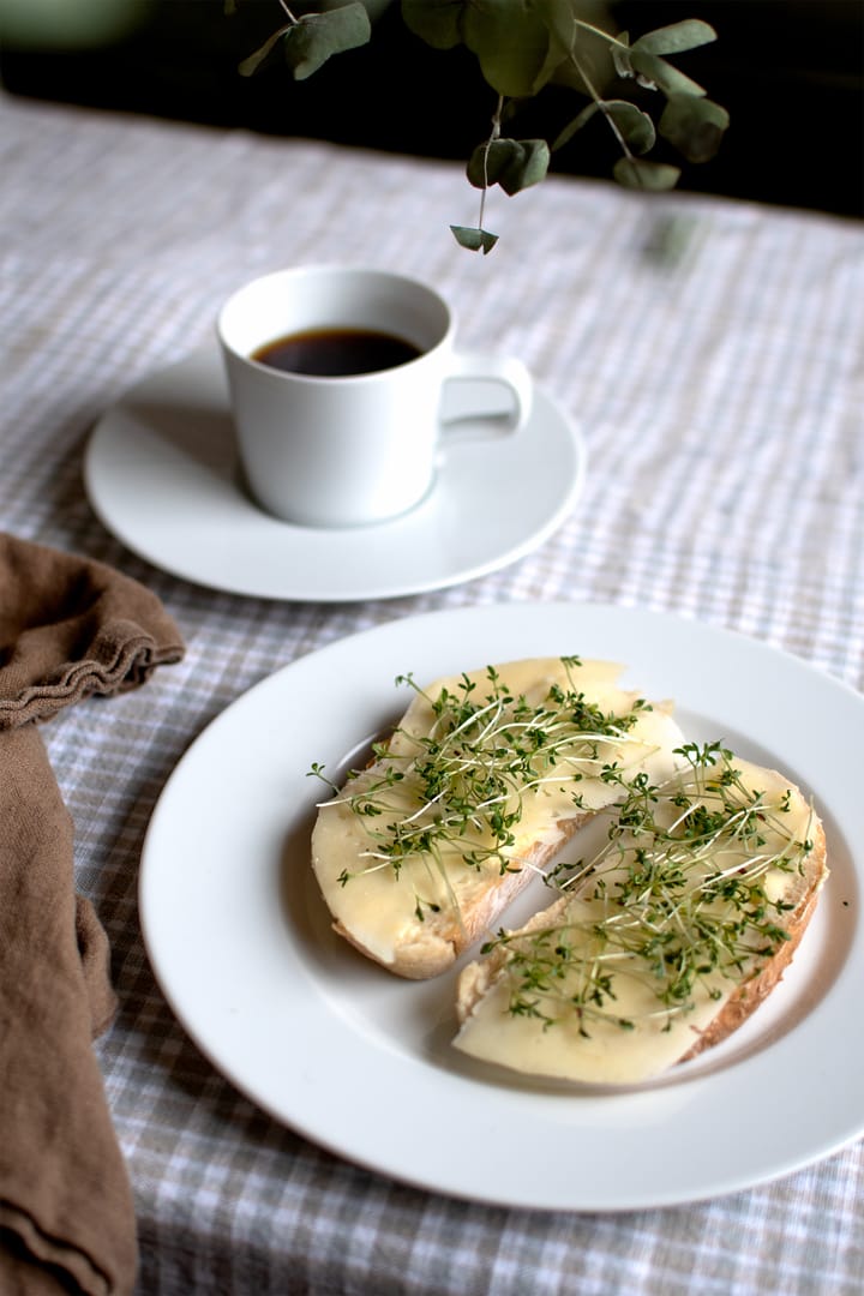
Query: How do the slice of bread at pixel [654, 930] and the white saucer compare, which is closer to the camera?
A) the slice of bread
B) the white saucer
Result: A)
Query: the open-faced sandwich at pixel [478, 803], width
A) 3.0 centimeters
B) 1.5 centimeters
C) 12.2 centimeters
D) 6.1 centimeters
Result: D)
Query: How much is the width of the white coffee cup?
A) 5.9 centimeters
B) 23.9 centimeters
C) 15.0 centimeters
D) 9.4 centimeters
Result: D)
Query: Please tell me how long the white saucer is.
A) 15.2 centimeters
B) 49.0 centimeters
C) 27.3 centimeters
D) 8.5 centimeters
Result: A)
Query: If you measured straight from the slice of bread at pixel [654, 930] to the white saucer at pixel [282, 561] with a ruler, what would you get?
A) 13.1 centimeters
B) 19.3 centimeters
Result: B)
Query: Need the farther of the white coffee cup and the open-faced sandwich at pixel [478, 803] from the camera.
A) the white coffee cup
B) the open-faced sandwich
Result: A)
